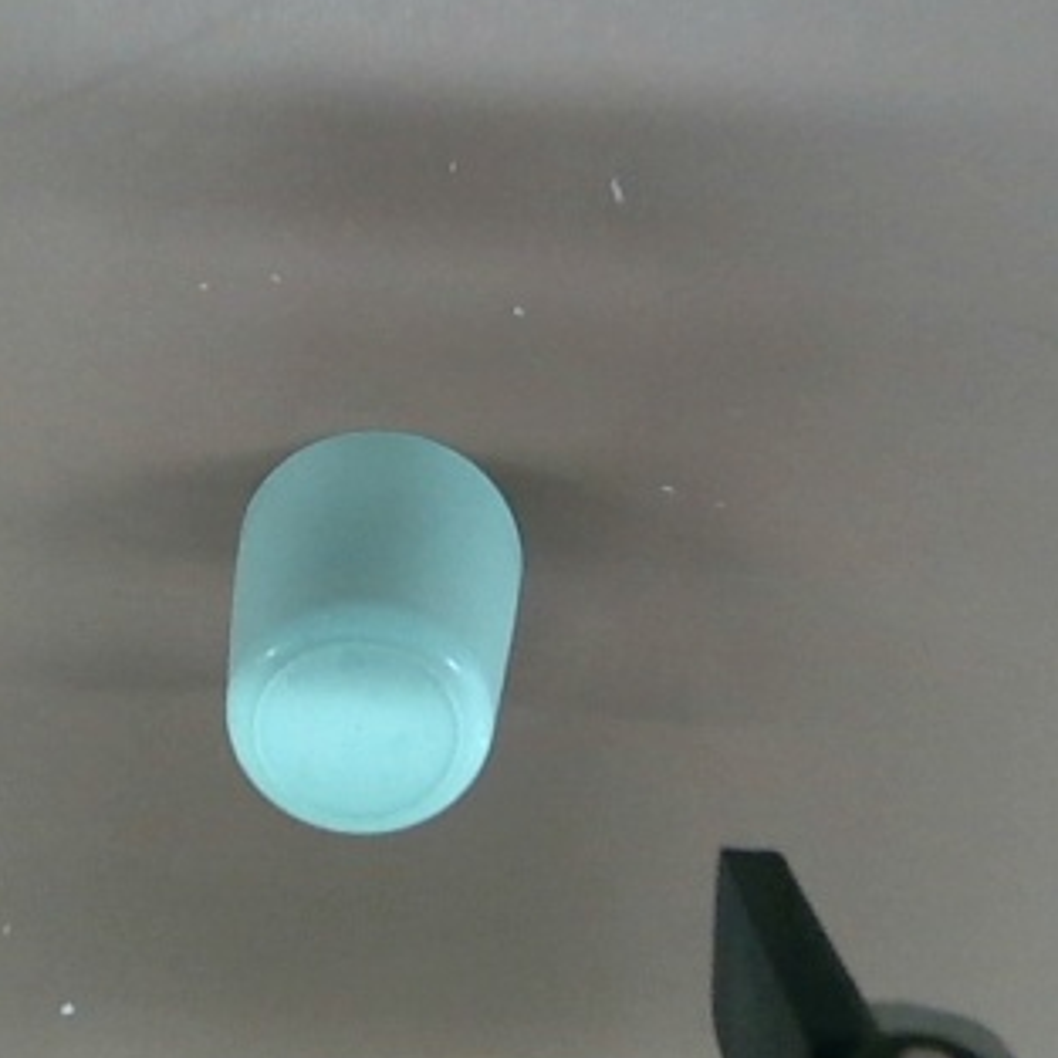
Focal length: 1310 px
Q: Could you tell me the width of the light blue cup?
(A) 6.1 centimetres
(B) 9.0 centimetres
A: A
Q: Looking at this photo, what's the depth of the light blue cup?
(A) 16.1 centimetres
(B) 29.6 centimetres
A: B
